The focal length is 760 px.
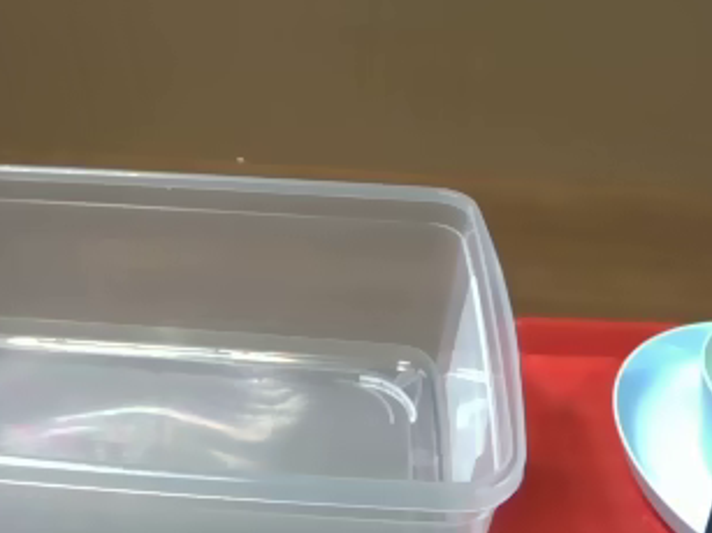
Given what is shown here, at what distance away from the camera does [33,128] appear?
63.4 centimetres

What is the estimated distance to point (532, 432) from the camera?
0.36m

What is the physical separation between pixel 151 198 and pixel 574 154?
0.38 m

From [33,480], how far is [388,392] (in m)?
0.21

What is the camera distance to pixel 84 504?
0.649 ft

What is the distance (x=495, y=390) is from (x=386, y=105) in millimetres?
394

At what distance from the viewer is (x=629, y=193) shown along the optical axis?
1.983ft

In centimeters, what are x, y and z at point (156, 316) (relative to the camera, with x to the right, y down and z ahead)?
(-10.6, 2.6, 39.8)

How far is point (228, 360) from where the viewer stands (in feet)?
1.29

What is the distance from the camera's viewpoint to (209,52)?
59.2cm

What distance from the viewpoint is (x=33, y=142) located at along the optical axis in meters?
0.64

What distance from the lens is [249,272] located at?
37.5 cm

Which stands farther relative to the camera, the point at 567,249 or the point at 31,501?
the point at 567,249

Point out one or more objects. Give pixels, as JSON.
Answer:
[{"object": "clear tub", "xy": [68, 364]}]

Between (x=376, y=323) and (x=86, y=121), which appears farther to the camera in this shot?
(x=86, y=121)

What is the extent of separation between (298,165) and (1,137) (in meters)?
0.26

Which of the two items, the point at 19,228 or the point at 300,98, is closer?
the point at 19,228

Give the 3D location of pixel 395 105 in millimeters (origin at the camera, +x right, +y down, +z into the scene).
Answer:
(31, -129, 602)
